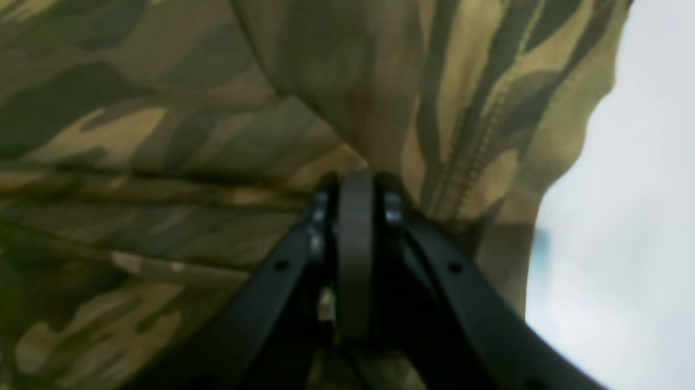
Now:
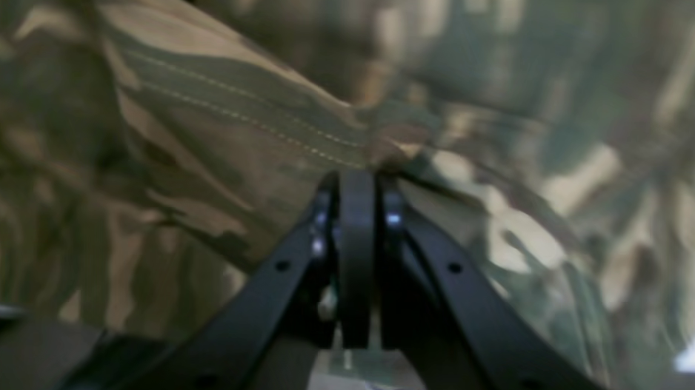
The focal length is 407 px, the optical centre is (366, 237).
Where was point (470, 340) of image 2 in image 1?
on the gripper
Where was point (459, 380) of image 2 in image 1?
on the gripper
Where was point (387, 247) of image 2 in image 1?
on the gripper
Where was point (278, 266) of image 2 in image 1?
on the gripper
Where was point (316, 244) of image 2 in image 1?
on the gripper
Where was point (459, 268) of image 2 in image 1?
on the gripper
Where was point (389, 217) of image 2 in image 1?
on the gripper
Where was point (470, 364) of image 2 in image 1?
on the gripper
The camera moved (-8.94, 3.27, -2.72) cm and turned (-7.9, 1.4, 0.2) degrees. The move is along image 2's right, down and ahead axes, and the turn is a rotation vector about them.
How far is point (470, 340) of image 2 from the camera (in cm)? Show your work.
Same point in image 1: it moves with the camera, so can't triangulate
Estimated depth ≈ 6.4 cm
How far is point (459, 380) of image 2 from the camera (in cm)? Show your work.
Same point in image 1: it moves with the camera, so can't triangulate
Estimated depth ≈ 6.9 cm
